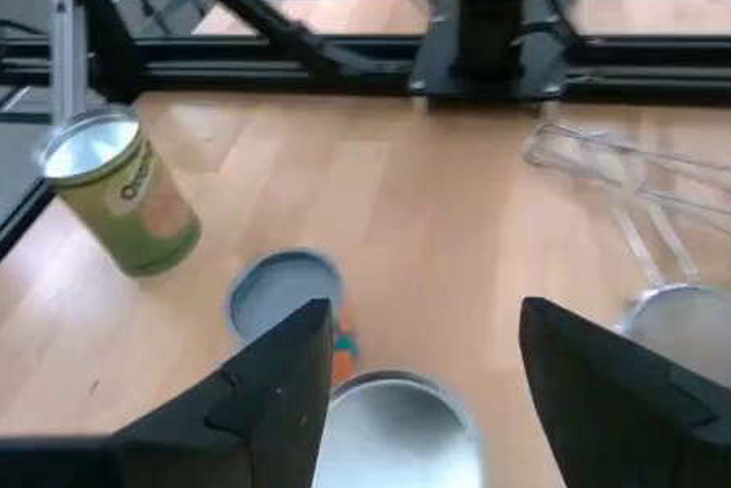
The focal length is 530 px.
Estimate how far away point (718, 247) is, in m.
0.324
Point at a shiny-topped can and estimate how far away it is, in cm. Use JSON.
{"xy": [105, 172], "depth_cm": 31.3}
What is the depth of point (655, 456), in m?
0.064
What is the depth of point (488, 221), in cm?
36.7
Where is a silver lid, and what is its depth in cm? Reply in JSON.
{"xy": [84, 144], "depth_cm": 32.6}
